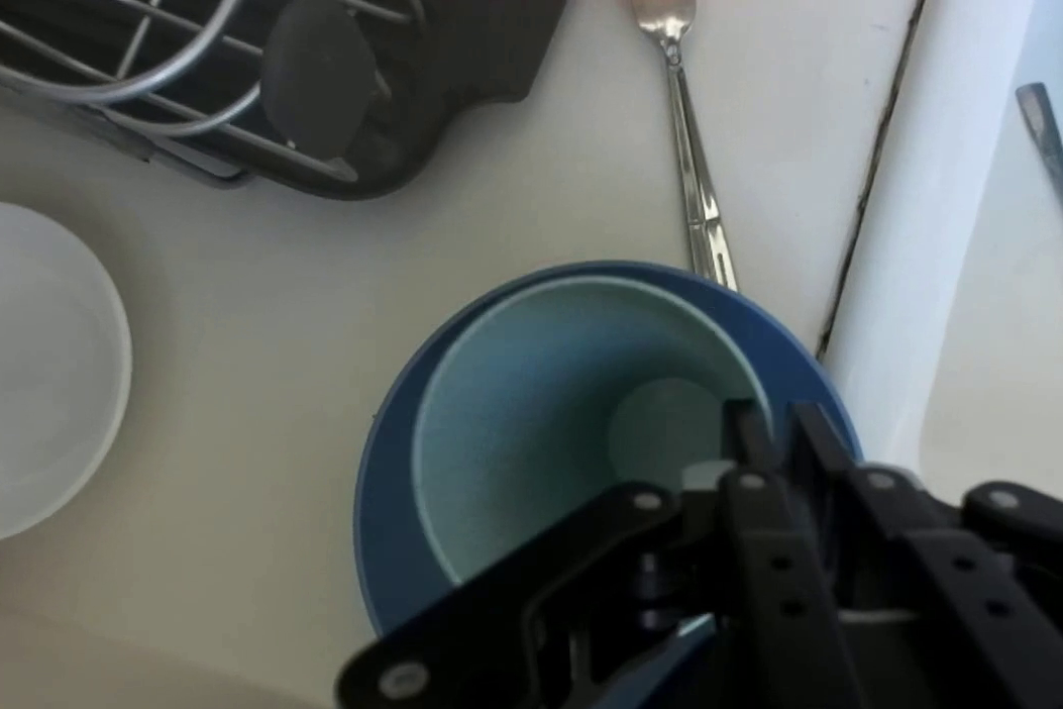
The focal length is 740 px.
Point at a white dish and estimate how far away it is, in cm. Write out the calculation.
Location: (48, 374)
Endpoints: (60, 224), (60, 509)
Size in the image = 509 − 224 = 285 px
Real size ≈ 11.4 cm
Distance from the camera = focal length × real size / size in the image = 740 × 11.4 / 285 = 29.6 cm
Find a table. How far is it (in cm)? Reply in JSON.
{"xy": [239, 303], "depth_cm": 32.0}
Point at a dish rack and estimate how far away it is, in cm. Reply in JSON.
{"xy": [321, 91], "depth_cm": 20.9}
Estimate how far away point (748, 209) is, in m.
0.31
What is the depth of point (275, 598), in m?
0.31
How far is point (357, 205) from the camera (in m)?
0.32
